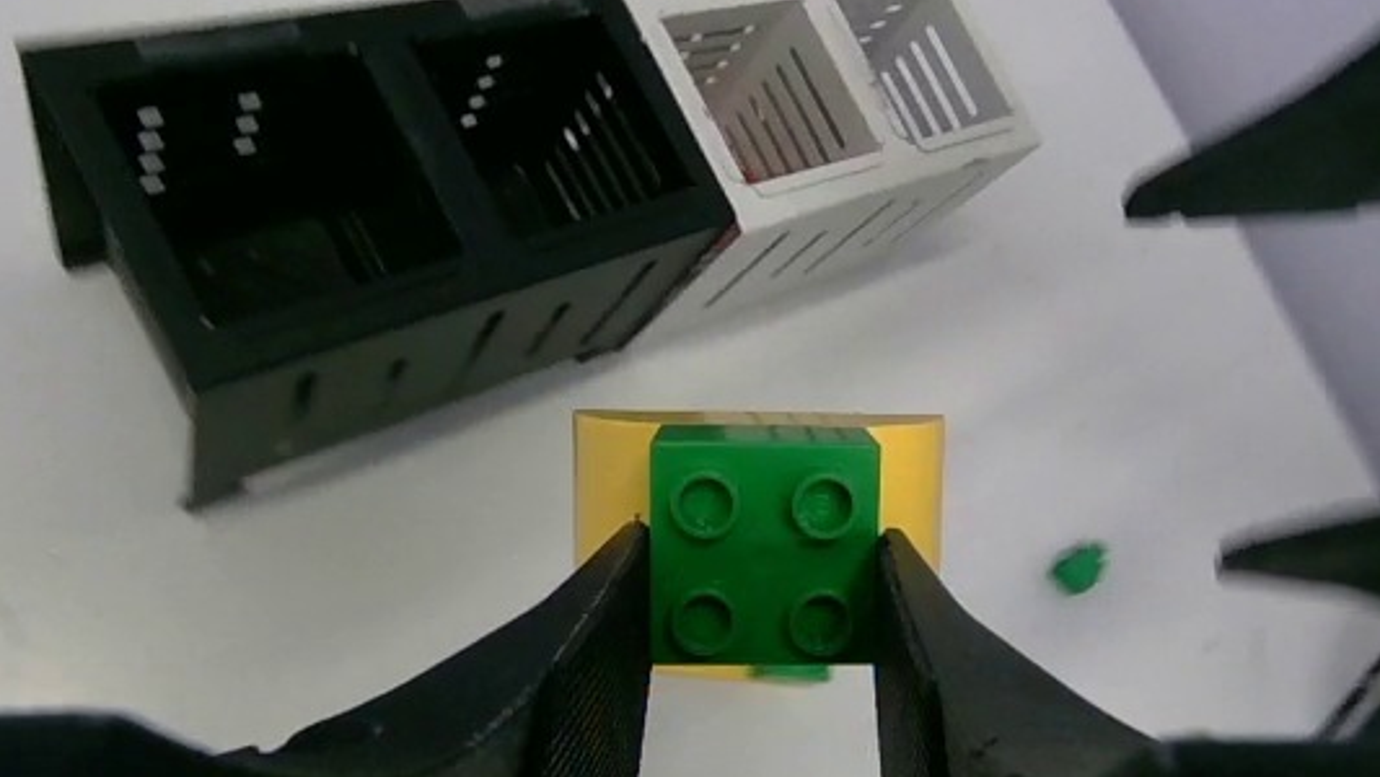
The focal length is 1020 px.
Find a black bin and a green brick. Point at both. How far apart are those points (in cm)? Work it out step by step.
Black bin: at (361, 218), depth ≈ 38.1 cm
Green brick: at (765, 511), depth ≈ 13.7 cm
Gap in the image plane ≈ 18.5 cm
Depth gap = 38.1 - 13.7 = 24.4 cm
Distance = √(gap in the image plane² + depth gap²) = √(18.5² + 24.4²) = 30.6 cm
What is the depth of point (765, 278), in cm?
46.9
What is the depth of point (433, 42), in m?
0.333
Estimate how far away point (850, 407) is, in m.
0.541
